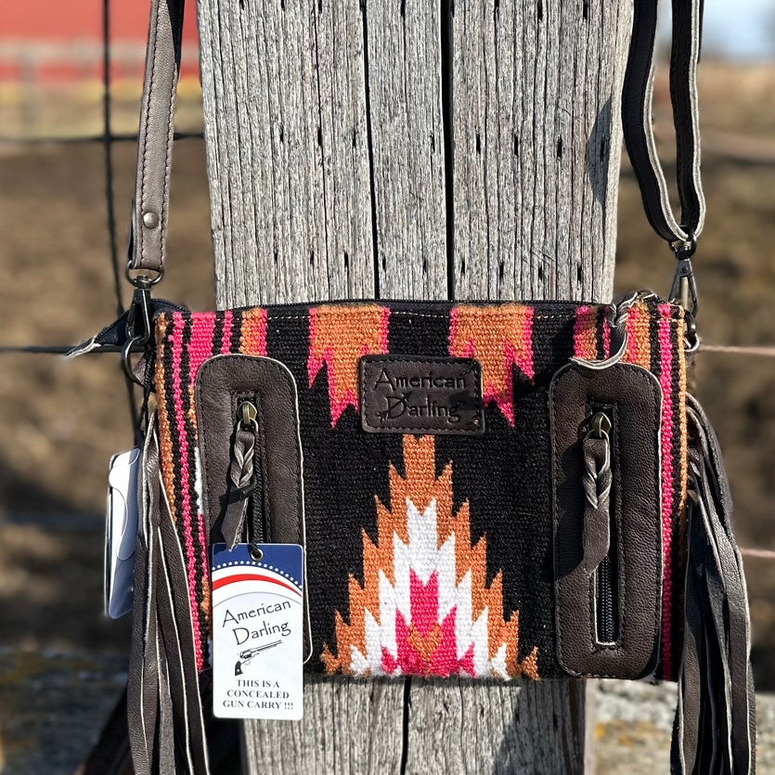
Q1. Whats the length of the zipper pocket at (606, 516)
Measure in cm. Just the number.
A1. 15.4

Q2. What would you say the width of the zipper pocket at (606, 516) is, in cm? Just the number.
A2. 5.3

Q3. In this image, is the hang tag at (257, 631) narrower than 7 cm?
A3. yes

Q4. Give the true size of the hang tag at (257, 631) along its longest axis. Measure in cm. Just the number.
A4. 8.8

